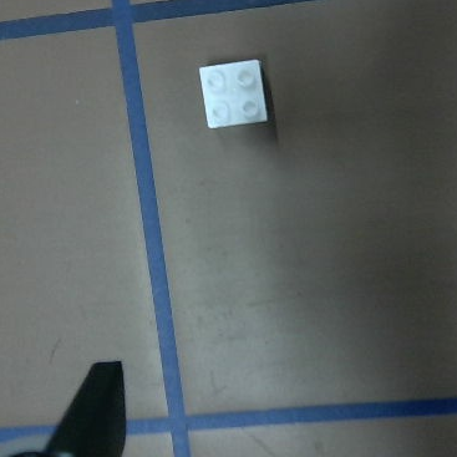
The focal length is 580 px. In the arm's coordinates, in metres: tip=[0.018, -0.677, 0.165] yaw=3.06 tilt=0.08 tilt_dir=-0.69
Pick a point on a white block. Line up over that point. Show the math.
White block: pixel (234, 98)
Where the gripper would land: (301, 237)
Gap right in the picture ≈ -0.035 m
Gap up in the picture ≈ 0.080 m
Picture right, in the arm's axes = (cos(yaw), sin(yaw)) = (cos(3.06), sin(3.06)) = (-0.997, 0.082)
Picture up, in the arm's axes = (-sin(yaw), cos(yaw)) = (-0.082, -0.997)
Move = gap right · picture right + gap up · picture up = -0.035 · (-0.997, 0.082) + 0.080 · (-0.082, -0.997) = (0.028, -0.083) m
Goal = tip + move = (0.018, -0.677) + (0.028, -0.083) = (0.046, -0.760) m
Distance to move = √(0.028² + (-0.083)²) = 0.088 m
Lined up before moving (within 0.02 m)? 0.088 ≥ 0.02, so no
